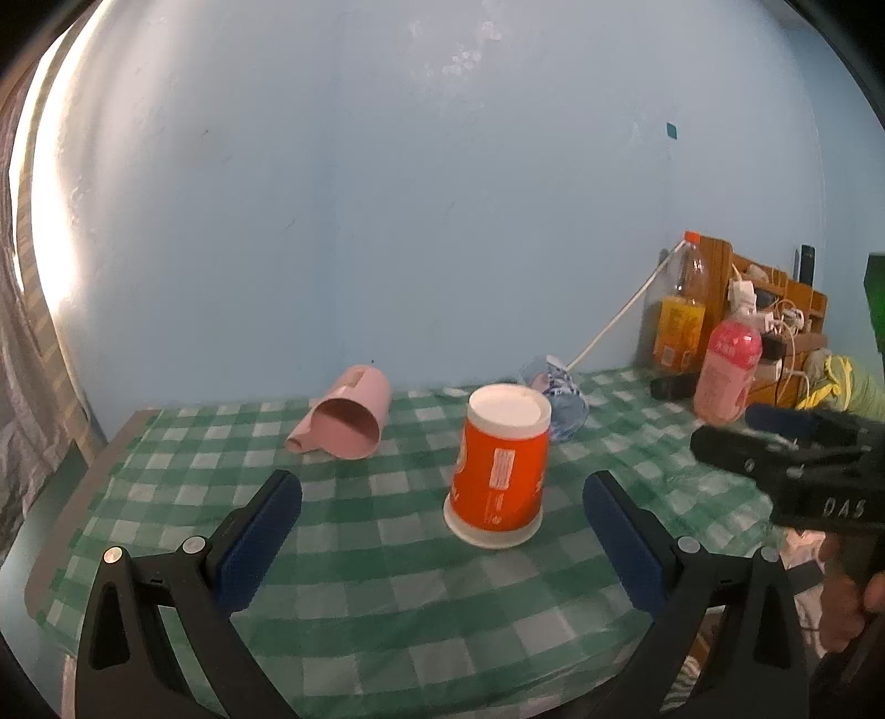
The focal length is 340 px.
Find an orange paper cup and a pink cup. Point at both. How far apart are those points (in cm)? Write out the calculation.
Orange paper cup: at (493, 503), depth ≈ 23.0 cm
Pink cup: at (345, 425), depth ≈ 36.4 cm
Gap across the image ≈ 14.7 cm
Depth gap = 36.4 − 23.0 = 13.4 cm
Total distance = √(gap across the image² + depth gap²) = √(14.7² + 13.4²) = 19.9 cm
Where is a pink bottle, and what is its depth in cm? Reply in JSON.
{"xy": [733, 355], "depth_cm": 33.3}
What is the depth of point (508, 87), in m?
0.341
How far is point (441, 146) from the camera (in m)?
0.365
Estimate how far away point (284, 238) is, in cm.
37.0
